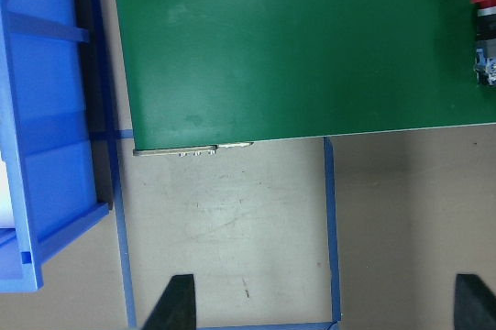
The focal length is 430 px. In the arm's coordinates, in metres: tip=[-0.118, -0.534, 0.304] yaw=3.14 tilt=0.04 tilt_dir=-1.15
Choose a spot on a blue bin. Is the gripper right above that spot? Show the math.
Blue bin: at (49, 194)
Going straight down, the gripper lands at: (313, 160)
Gap right in the image ≈ -0.241 m
Gap up in the image ≈ -0.013 m
Image right, in the arm's axes = (cos(yaw), sin(yaw)) = (cos(3.14), sin(3.14)) = (-1.000, 0.002)
Image up, in the arm's axes = (-sin(yaw), cos(yaw)) = (-0.002, -1.000)
Move = gap right * image right + gap up * image up = -0.241 * (-1.000, 0.002) + (-0.013) * (-0.002, -1.000) = (0.241, 0.013) m
Goal = tip + move = (-0.118, -0.534) + (0.241, 0.013) = (0.123, -0.521) m
Length of the move = sqrt(0.241^2 + 0.013^2) = 0.241 m
Lined up (within 0.02 m)? 0.241 >= 0.02, so no
